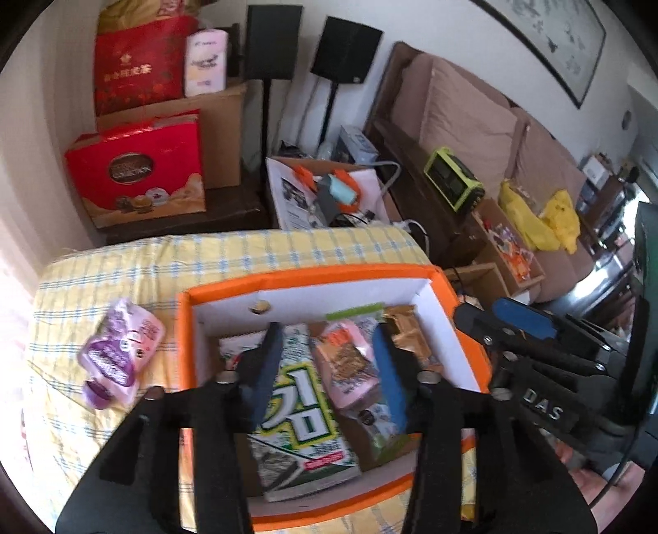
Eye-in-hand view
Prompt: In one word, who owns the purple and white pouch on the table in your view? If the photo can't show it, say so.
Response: Unknown

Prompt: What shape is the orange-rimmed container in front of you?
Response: Rectangular, with rounded corners

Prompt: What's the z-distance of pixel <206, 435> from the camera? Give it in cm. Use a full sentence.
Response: The camera sees pixel <206, 435> at a depth of 4.8 centimeters.

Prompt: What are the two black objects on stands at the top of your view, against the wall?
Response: A pair of speakers

